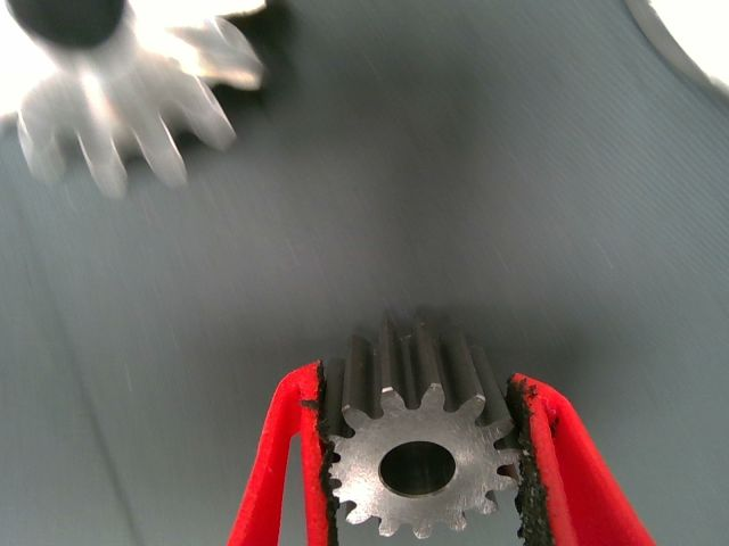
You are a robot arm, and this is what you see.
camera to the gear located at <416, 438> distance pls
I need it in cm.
8.1 cm.

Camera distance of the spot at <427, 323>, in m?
0.115 m.

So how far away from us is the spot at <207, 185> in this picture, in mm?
99 mm.

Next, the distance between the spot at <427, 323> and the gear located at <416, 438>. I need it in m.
0.039 m.

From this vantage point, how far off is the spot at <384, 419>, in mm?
79 mm.

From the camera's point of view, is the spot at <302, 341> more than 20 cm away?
No.

